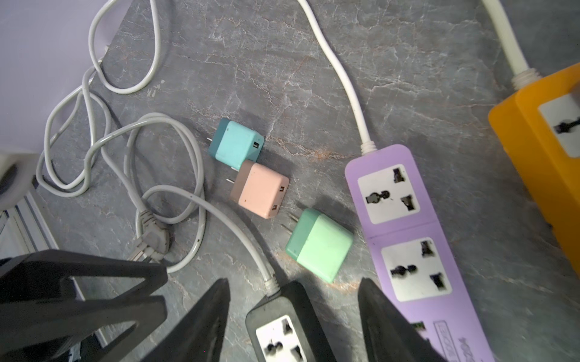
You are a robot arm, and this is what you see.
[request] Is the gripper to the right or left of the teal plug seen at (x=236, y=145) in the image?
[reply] right
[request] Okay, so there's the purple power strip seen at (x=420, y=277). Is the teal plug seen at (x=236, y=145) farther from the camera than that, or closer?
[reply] farther
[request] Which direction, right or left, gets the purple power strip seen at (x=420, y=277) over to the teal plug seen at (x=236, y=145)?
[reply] left
